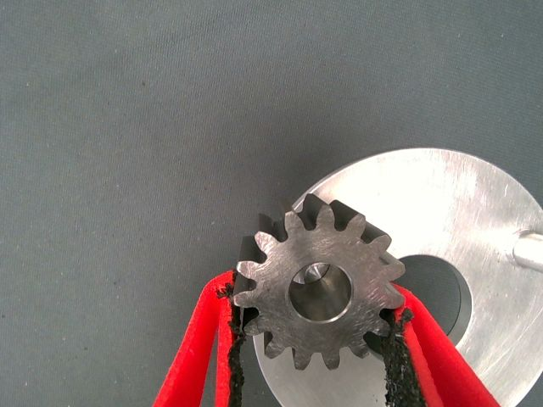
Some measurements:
Looking through the camera, the spot at x=345, y=152 is about 13.0 centimetres away.
Looking through the camera, the spot at x=208, y=169 is about 12.7 centimetres away.
Looking through the camera, the spot at x=293, y=385 is about 13.6 centimetres away.
